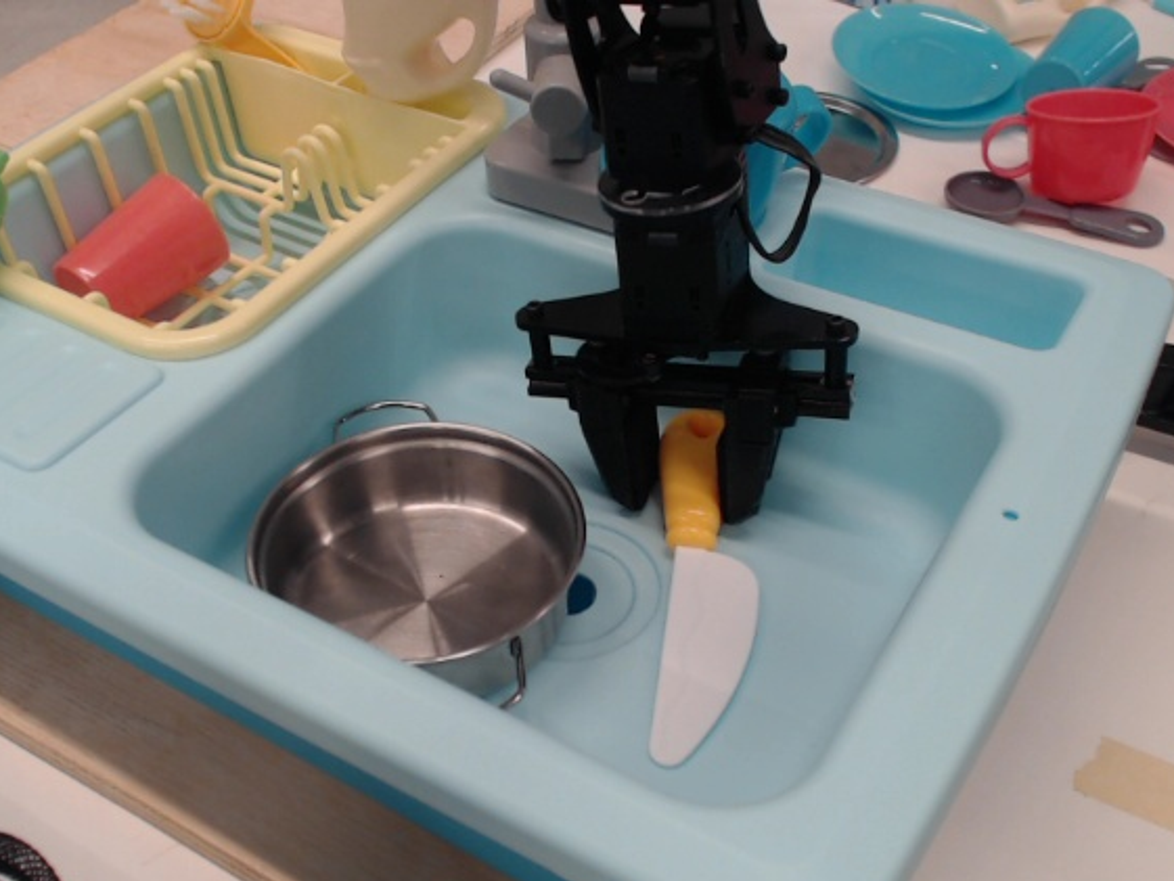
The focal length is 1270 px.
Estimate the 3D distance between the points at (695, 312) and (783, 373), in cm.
3.6
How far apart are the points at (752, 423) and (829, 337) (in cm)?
3.4
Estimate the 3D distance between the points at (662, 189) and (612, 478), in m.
0.100
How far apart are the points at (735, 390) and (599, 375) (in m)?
0.041
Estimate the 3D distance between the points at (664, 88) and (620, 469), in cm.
12.4
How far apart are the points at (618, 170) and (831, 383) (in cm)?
8.8
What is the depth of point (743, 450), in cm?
38.2
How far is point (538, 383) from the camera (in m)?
0.403
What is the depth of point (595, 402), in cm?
38.9
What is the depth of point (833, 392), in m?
0.371
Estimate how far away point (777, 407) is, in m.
0.373
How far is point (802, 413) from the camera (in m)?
0.379
